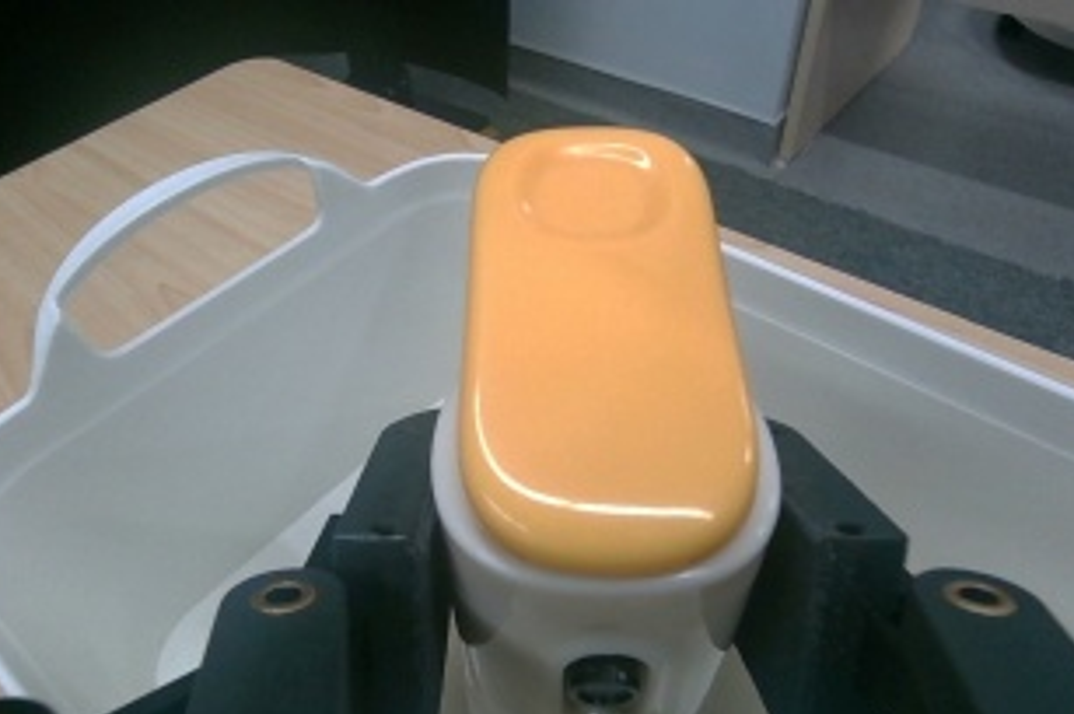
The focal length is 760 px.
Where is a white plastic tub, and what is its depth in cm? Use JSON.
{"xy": [148, 481], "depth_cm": 20.0}
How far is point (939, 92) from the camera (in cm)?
157.2
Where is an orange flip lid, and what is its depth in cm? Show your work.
Position in the image: (606, 411)
Endpoints: (467, 353), (736, 353)
Size in the image = 736 - 467 = 269 px
True size: about 2.7 cm
Distance from the camera = focal length * true size / size in the image = 760 * 2.7 / 269 = 7.6 cm
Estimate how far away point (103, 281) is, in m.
0.35
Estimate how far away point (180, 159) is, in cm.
42.2
